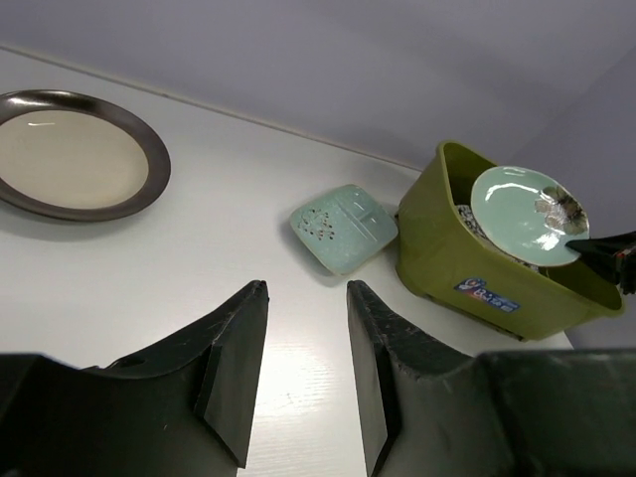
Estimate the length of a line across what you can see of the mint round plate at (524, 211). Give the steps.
Physical span ≈ 17.8 cm
Edges: (473, 187), (576, 239)
Span in the image = sqrt((576 - 473)^2 + (239 - 187)^2) = 115 px
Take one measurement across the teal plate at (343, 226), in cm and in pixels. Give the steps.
Physical span ≈ 13.5 cm
Edges: (321, 195), (368, 258)
Span in the image = sqrt((368 - 321)^2 + (258 - 195)^2) = 79 px
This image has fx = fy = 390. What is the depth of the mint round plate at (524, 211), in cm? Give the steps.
Depth = focal length * physical span / span in the image = 390 * 17.8 / 115 = 60.4 cm
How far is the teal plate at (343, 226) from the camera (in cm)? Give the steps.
Depth = focal length * physical span / span in the image = 390 * 13.5 / 79 = 66.6 cm
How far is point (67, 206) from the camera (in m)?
0.45
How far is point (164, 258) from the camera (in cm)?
47.7
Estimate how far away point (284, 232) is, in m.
0.60
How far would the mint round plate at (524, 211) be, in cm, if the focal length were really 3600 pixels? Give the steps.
Depth = focal length * physical span / span in the image = 3600 * 17.8 / 115 = 557.2 cm
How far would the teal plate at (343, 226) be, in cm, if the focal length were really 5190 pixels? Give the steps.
Depth = focal length * physical span / span in the image = 5190 * 13.5 / 79 = 886.9 cm
